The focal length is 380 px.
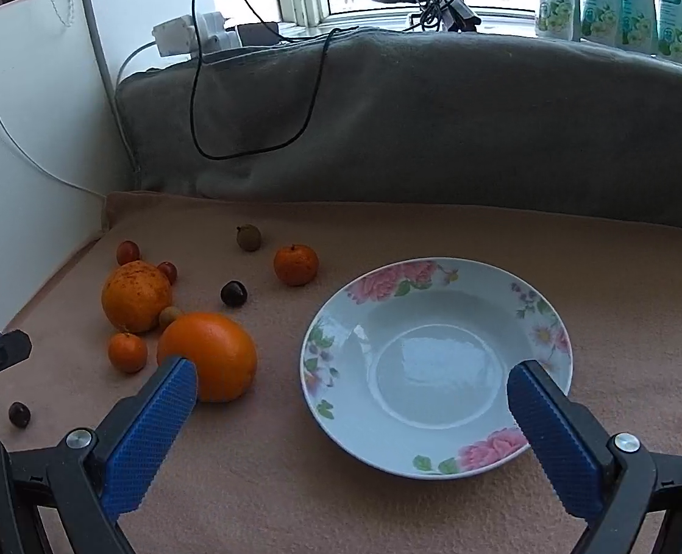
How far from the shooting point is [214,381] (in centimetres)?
23.4

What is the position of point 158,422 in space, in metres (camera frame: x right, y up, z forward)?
(-0.047, -0.038, 0.085)

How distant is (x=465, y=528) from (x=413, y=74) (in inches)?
13.54

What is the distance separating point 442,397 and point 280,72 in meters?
0.33

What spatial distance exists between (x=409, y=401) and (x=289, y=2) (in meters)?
1.12

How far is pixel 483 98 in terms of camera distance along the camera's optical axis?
291 millimetres

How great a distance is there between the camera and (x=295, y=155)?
15.13 inches

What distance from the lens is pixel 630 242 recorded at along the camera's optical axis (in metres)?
0.30

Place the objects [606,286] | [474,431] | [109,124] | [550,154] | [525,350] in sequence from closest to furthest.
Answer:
[474,431] → [525,350] → [606,286] → [550,154] → [109,124]

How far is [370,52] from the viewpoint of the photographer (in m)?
0.30

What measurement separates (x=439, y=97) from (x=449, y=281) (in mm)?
164

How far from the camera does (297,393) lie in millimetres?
258

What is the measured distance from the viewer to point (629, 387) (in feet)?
0.66

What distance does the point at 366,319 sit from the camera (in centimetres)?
28.3

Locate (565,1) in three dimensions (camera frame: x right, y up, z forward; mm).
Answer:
(283, 343, 315)

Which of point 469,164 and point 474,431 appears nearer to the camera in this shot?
point 474,431

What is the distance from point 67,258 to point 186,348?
36.0cm

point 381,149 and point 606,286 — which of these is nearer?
point 606,286

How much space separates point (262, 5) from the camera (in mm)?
839

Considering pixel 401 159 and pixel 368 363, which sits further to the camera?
pixel 401 159

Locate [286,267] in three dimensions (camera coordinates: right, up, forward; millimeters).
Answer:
(-49, 8, 333)

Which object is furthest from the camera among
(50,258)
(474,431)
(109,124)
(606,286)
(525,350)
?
(109,124)

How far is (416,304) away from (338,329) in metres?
0.07
